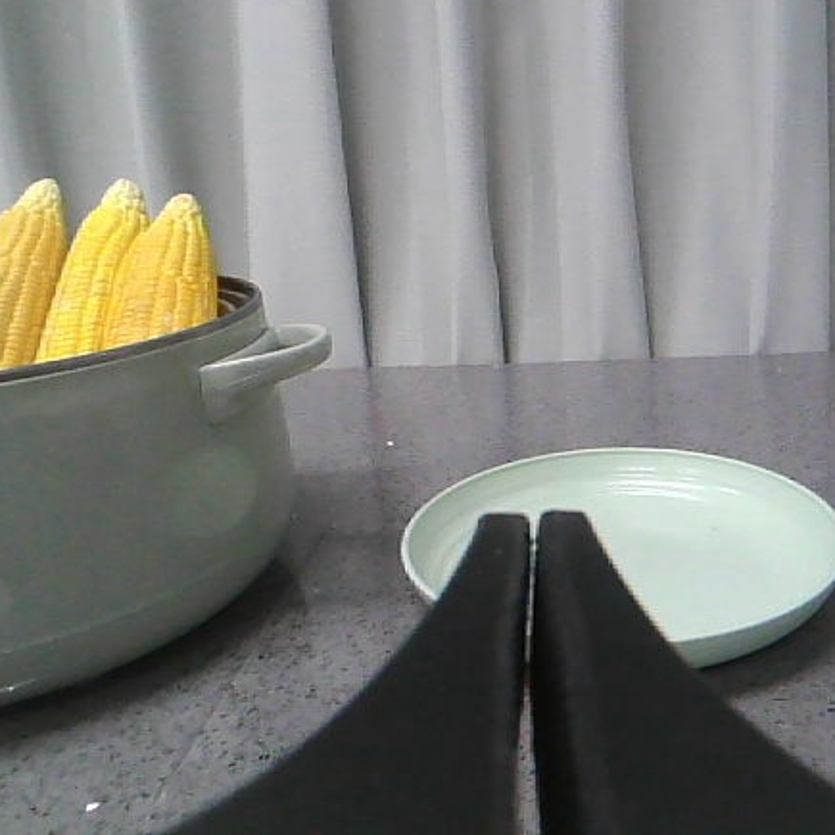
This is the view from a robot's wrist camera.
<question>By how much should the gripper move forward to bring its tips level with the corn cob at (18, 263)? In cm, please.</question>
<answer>36.3 cm</answer>
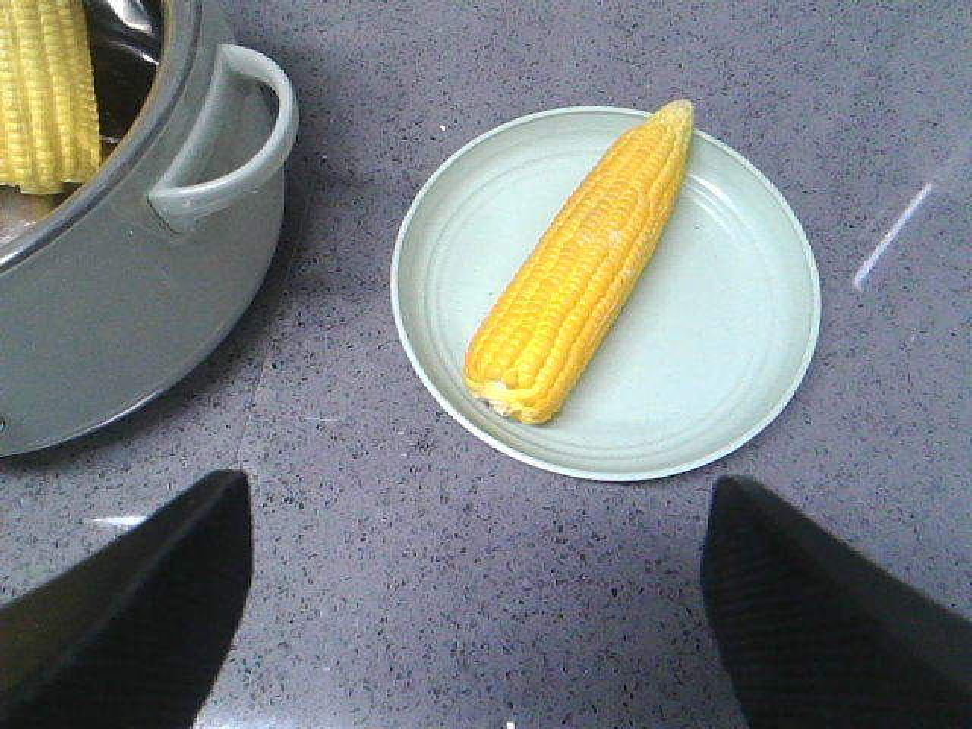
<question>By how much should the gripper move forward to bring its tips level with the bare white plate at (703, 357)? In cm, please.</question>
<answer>22.1 cm</answer>
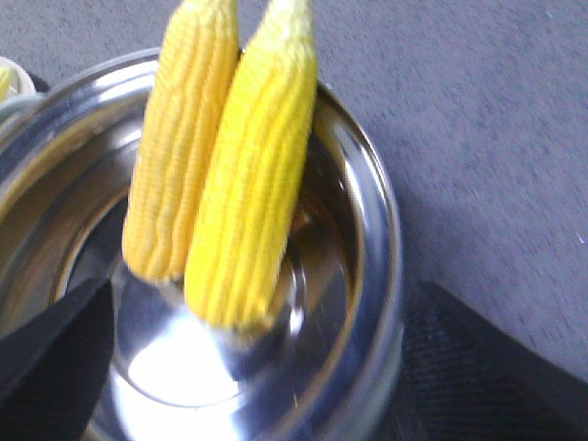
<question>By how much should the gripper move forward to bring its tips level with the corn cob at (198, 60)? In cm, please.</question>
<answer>15.8 cm</answer>
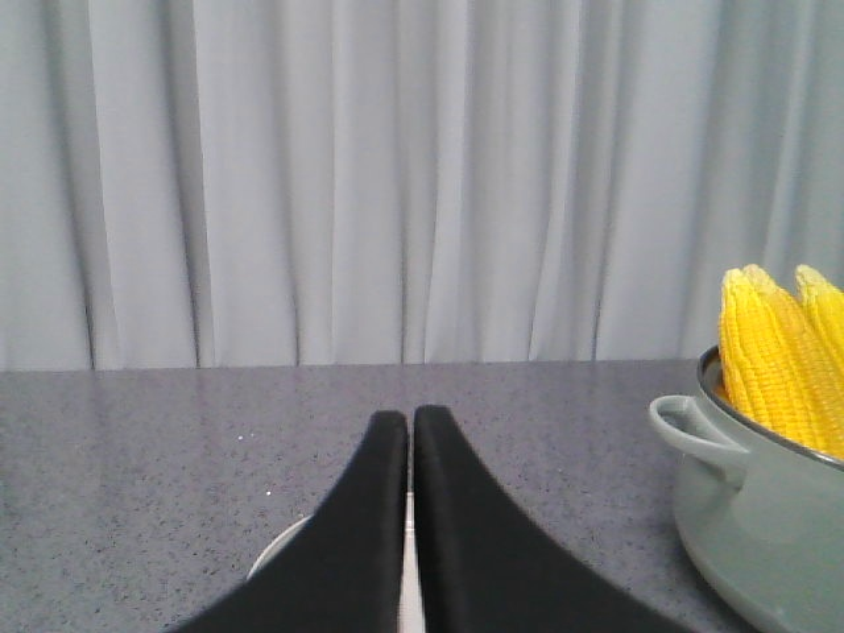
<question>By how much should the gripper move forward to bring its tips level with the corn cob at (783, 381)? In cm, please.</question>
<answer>24.8 cm</answer>
